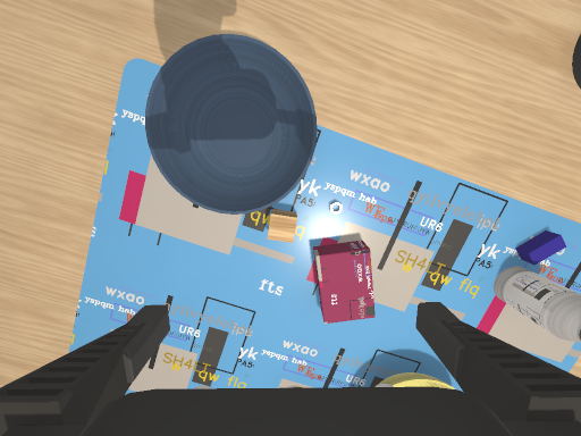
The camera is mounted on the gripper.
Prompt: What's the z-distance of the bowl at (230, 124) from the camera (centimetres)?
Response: about 28.0 cm

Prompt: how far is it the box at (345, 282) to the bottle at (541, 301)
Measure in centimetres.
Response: about 19.7 cm

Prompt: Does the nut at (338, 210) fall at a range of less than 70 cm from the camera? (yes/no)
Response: yes

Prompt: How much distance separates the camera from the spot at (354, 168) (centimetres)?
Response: about 29.5 cm

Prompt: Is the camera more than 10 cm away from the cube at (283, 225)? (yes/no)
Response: yes

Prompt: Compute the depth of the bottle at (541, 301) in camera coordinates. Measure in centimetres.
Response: about 26.8 cm

